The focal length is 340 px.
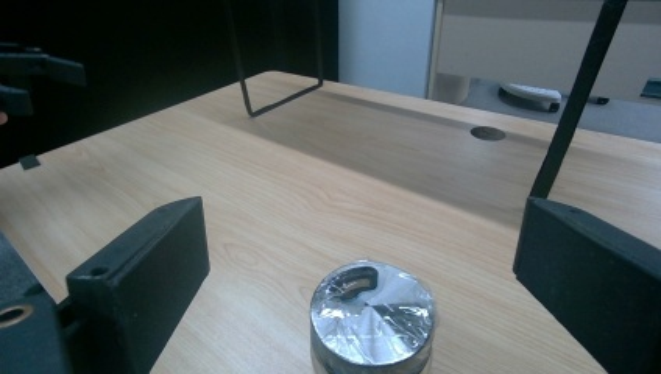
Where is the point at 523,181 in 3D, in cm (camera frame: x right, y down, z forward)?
(27.2, -0.8, 47.8)

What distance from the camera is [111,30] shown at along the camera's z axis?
38.00 inches

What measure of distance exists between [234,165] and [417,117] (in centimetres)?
36.7

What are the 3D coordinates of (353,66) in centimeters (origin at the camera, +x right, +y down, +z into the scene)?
(14.1, -75.0, 209.8)

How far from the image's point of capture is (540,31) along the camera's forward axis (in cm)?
142.9

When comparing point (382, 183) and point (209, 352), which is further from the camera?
point (382, 183)

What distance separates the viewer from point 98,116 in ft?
3.31

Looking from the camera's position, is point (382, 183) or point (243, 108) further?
point (243, 108)

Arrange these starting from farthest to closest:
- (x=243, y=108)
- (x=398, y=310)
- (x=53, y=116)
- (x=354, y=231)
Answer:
(x=53, y=116)
(x=243, y=108)
(x=354, y=231)
(x=398, y=310)

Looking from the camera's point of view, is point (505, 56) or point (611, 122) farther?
point (611, 122)

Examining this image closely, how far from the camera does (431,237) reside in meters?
0.39

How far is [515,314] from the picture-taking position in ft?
1.00

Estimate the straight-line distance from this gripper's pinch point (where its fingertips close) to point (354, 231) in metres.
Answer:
0.30

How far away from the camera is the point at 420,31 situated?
5.702 feet

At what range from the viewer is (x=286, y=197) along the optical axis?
0.48 m

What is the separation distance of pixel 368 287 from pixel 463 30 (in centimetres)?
176.7

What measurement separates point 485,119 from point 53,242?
28.20 inches

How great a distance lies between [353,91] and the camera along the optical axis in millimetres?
839

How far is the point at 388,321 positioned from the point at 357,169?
0.38 m

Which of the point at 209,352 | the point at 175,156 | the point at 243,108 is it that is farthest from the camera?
the point at 243,108

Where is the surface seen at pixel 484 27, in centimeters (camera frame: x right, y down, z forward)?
(70.8, -73.8, 155.4)

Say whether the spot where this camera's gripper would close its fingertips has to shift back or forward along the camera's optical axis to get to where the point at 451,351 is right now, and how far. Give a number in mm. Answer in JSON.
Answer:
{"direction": "forward", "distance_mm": 169}

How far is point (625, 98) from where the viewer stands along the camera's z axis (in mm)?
1361

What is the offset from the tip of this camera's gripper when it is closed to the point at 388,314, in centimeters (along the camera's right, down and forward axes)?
(2.0, 5.5, 5.2)

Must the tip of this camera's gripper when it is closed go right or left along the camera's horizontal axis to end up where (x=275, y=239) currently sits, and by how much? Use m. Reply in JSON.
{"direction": "left", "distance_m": 0.075}

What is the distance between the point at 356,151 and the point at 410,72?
58.61 inches

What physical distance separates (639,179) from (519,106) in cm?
195.0
